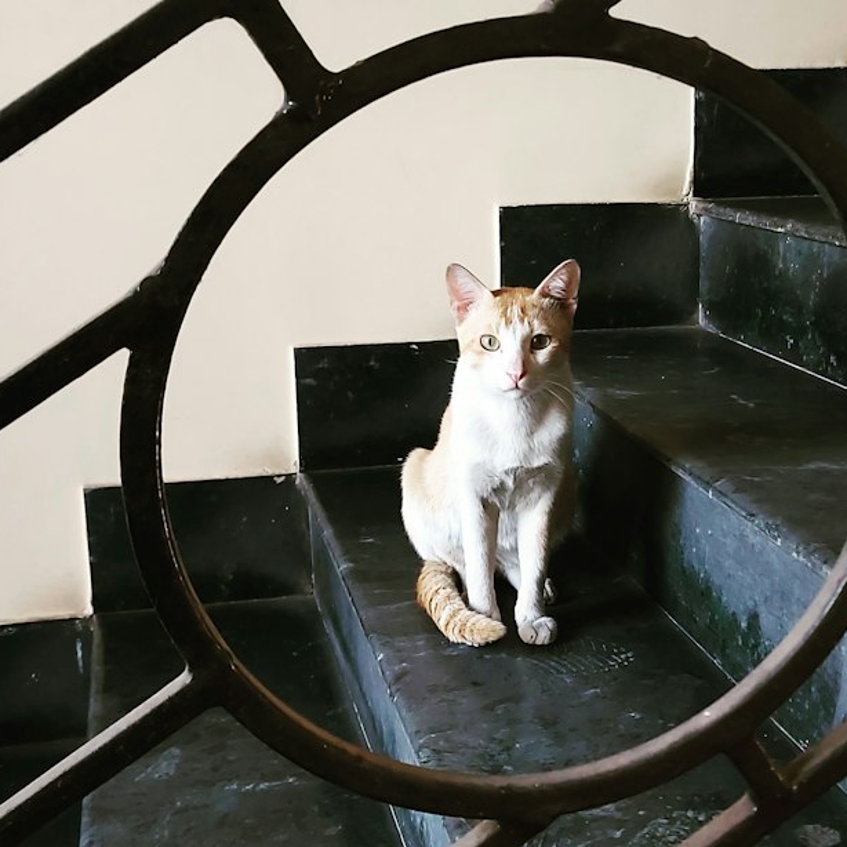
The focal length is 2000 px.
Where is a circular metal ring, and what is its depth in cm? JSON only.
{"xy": [800, 636], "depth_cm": 129.7}
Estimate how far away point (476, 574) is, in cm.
208.7
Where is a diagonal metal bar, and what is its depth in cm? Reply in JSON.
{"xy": [282, 47], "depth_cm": 118.1}
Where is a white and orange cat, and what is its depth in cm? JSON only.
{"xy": [497, 460], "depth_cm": 206.8}
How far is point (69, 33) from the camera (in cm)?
230.9
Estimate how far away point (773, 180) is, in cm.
263.1
